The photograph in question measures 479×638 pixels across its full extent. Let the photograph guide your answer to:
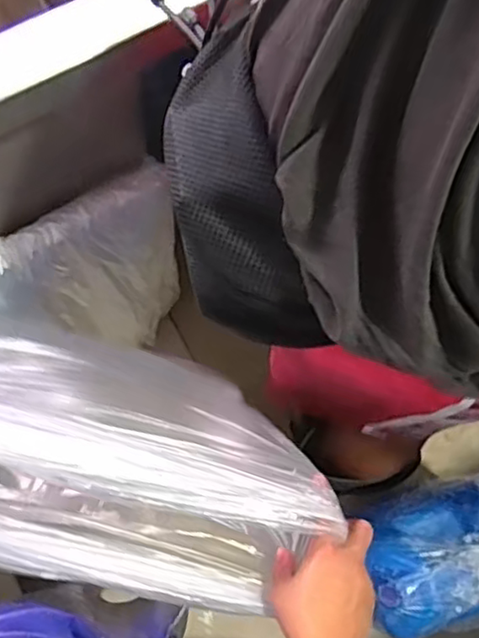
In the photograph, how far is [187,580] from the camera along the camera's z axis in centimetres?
51.3

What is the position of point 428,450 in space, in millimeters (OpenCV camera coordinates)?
(382, 279, 1377)

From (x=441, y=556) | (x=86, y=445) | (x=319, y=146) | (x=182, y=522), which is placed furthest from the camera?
(x=441, y=556)

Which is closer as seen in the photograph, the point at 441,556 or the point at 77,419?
the point at 77,419

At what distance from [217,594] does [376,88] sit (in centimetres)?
39.0

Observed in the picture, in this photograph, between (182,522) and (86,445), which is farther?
(182,522)

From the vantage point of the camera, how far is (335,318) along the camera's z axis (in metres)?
0.392

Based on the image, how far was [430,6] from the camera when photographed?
32.2 centimetres

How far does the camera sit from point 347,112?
14.13 inches

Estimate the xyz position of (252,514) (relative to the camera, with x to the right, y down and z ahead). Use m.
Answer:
(0.008, 0.157, 0.507)

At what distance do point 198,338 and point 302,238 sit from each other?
1.016 m

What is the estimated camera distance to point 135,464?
1.653 feet

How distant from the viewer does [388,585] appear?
34.97 inches

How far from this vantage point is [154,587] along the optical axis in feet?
1.656

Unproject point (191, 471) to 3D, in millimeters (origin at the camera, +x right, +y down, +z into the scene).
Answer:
(-40, 125, 512)

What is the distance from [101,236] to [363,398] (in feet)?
1.328

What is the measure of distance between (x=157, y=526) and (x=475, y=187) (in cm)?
37.3

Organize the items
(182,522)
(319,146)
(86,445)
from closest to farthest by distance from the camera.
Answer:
(319,146), (86,445), (182,522)

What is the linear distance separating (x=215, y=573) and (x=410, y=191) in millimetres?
349

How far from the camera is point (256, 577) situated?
55.3 centimetres

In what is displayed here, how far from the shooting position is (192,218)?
0.441 metres

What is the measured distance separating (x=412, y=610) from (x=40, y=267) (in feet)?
2.216
